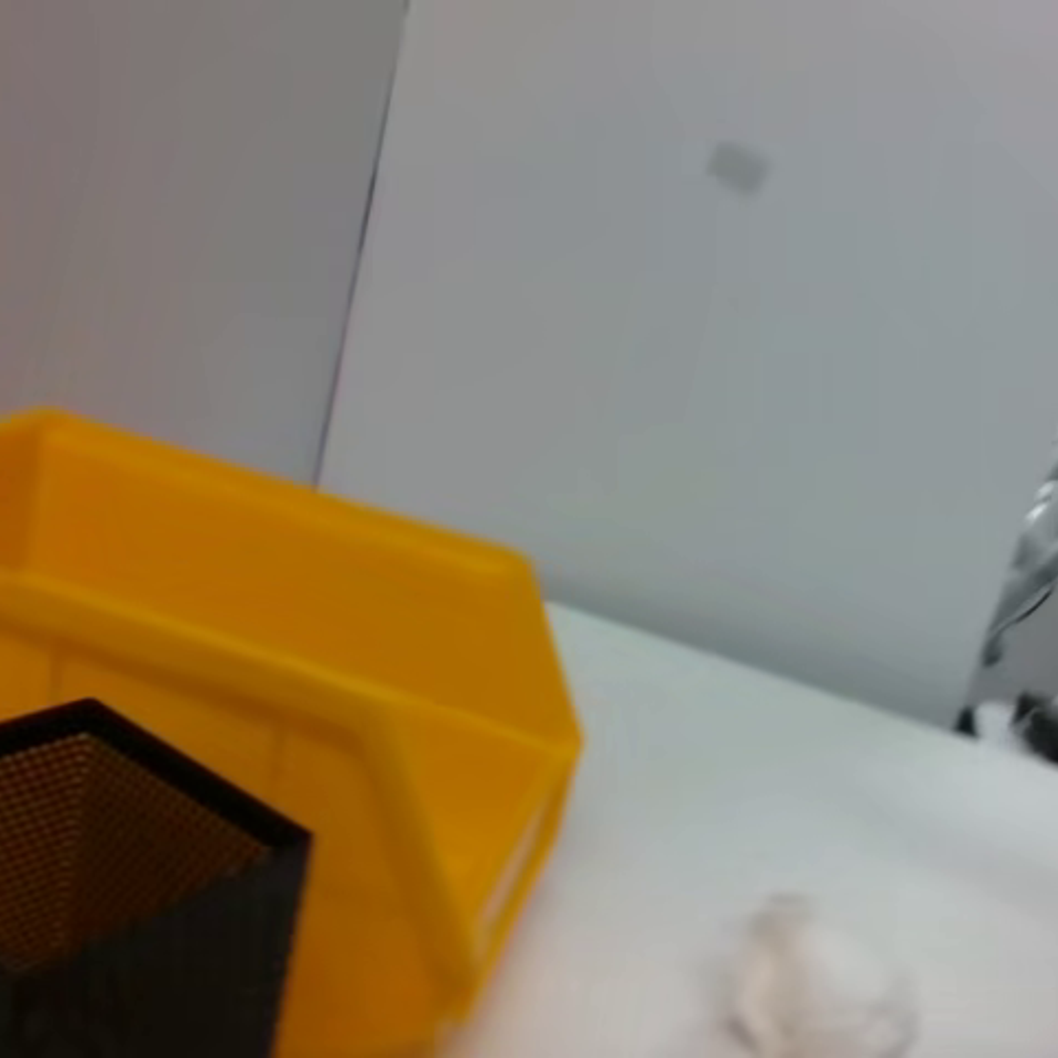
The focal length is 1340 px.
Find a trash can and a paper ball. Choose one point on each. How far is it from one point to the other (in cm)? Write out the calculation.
Trash can: pixel (267, 660), depth ≈ 32.9 cm
Paper ball: pixel (816, 992), depth ≈ 41.5 cm
Difference across the image ≈ 18.6 cm
Depth difference = 41.5 - 32.9 = 8.6 cm
Distance = sqrt(difference across the image^2 + depth difference^2) = sqrt(18.6^2 + 8.6^2) = 20.5 cm
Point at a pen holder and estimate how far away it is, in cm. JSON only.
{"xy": [67, 904], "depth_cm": 32.2}
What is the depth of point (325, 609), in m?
0.46
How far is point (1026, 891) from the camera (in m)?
0.57
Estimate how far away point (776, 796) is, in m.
0.60
